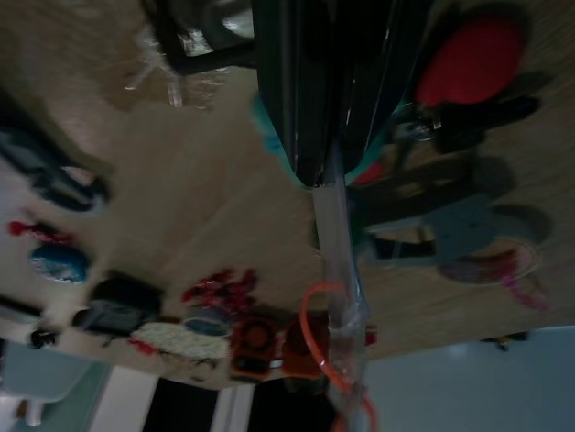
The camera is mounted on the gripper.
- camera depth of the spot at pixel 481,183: 279 millimetres
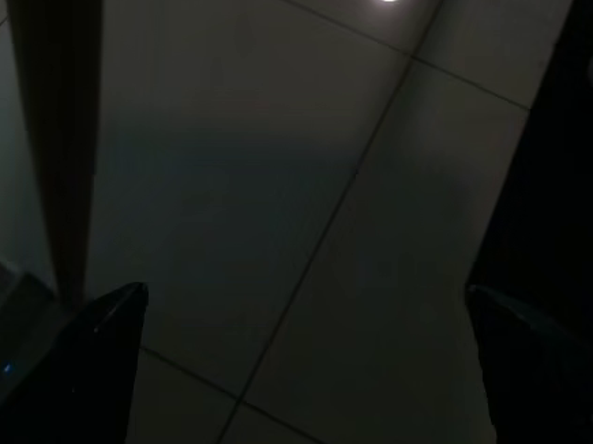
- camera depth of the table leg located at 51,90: 312 millimetres
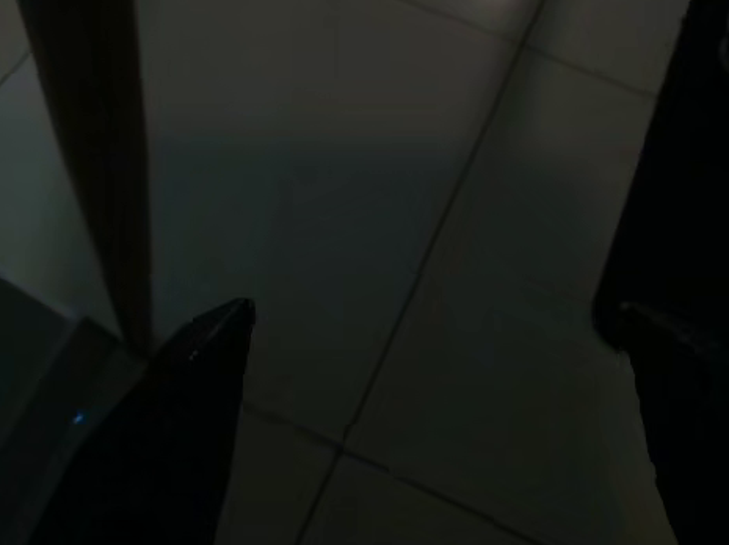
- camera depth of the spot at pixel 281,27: 865 millimetres
